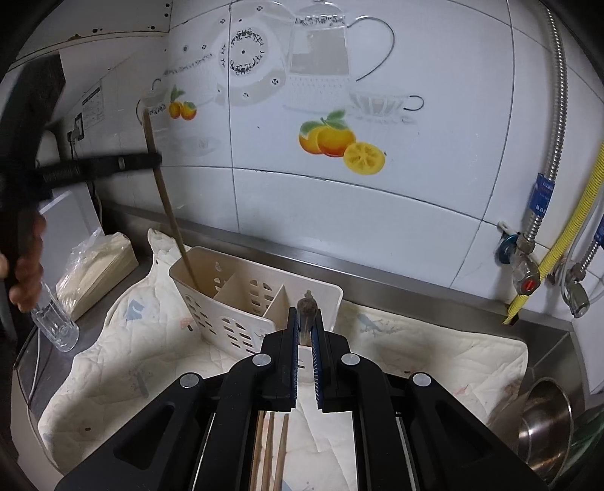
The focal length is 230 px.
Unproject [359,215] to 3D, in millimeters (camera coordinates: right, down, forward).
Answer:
(70, -49, 272)

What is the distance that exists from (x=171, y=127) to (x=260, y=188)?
19.2 centimetres

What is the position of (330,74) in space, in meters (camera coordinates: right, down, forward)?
(0.030, -0.187, 0.184)

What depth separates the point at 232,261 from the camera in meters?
0.27

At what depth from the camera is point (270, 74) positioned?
20.2 cm

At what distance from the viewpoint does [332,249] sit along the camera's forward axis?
31.5 centimetres

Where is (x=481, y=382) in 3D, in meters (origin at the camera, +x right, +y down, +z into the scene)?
(0.289, 0.201, 0.247)

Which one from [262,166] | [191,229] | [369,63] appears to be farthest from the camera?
[191,229]

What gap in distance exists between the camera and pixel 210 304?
0.22 m

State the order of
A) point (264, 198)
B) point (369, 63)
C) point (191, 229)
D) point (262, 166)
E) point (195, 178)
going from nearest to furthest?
1. point (369, 63)
2. point (262, 166)
3. point (264, 198)
4. point (195, 178)
5. point (191, 229)

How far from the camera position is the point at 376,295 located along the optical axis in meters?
0.30

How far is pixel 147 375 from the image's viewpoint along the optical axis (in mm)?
259

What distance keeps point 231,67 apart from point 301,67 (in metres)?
0.09

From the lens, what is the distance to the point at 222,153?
0.947 feet

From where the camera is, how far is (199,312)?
0.851 ft

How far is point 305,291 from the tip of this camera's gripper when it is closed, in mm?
120

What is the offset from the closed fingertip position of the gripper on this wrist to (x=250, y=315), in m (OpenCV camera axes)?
(-0.047, 0.016, 0.073)

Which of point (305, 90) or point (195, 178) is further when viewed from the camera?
point (195, 178)

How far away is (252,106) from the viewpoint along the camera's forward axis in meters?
0.23

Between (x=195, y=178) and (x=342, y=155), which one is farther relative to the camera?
(x=195, y=178)

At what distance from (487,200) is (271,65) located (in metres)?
0.29

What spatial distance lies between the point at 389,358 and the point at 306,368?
0.14 m

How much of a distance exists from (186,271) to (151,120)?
28.3 cm

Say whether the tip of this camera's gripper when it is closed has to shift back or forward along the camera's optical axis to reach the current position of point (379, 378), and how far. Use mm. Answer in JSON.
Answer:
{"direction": "back", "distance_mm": 60}

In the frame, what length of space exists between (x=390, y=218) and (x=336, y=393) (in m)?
0.23

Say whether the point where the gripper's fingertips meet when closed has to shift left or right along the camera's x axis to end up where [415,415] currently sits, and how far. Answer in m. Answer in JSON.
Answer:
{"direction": "right", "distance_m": 0.036}

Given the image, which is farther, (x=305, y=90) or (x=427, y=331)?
(x=427, y=331)
